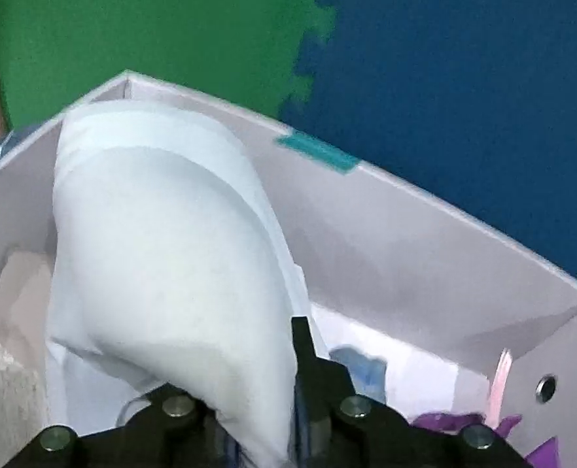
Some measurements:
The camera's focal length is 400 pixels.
> depth of point <111, 50>
No need to be exact.
18 inches
> From this vantage point, how far off is point <209, 260>? No need to be exact.
4 inches
> So how far away from us is point <370, 276> in this picture? No need to be exact.
10 inches
> Guess how far point <424, 44> is from the lens. No need to be exact.
13 inches
> Please report the distance between the lens and point <360, 243>. No need to be exact.
9 inches
> Checking: how far is point <466, 379> from my camera right now? No need to be exact.
11 inches
> Camera-to-point <512, 265> range? No need to be exact.
8 inches
> Measure the straight-line distance from point <466, 379> to point <111, 50>. No need to be exact.
21 inches
